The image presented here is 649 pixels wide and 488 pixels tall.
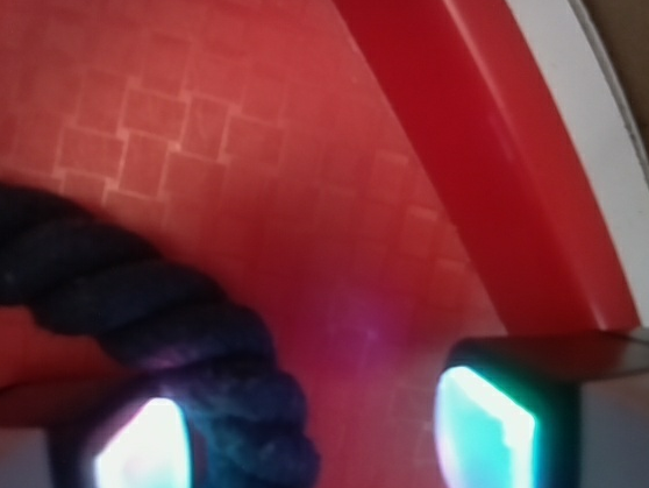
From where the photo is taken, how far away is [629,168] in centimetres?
8.9

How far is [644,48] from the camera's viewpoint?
0.08 m

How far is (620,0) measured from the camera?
0.08 m

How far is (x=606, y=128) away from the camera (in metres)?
0.09

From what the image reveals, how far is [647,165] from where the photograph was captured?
0.293 feet

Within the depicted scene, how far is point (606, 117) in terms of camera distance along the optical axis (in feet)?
0.29

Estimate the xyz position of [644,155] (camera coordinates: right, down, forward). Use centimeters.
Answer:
(7.8, -2.2, 8.9)

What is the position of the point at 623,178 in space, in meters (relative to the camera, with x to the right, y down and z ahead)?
(0.072, -0.016, 0.090)

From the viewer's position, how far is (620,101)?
0.285ft

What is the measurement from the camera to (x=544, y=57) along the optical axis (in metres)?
0.08

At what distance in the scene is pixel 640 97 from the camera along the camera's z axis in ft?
0.27

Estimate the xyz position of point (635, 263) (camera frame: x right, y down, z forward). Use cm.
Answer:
(7.8, 0.5, 9.2)
